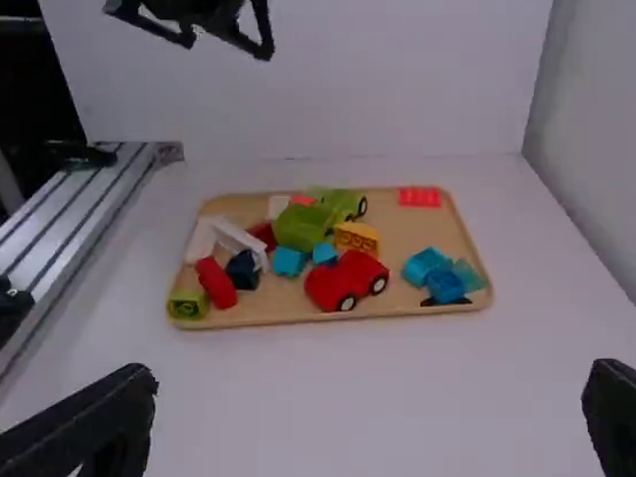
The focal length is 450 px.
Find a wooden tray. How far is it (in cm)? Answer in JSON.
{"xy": [407, 228], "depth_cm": 65.0}
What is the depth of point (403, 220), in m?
0.666
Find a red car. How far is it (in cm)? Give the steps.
Pixel: (336, 287)
Edge pixels: (313, 299), (379, 262)
Size in the image = √((379 - 313)² + (299 - 262)²) = 76 px
Actual size ≈ 9.1 cm
Distance from the camera = focal length · actual size / size in the image = 450 · 9.1 / 76 = 53.9 cm
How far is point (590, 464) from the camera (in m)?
0.377
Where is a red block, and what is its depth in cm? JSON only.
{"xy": [215, 282], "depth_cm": 50.2}
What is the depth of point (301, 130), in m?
0.800
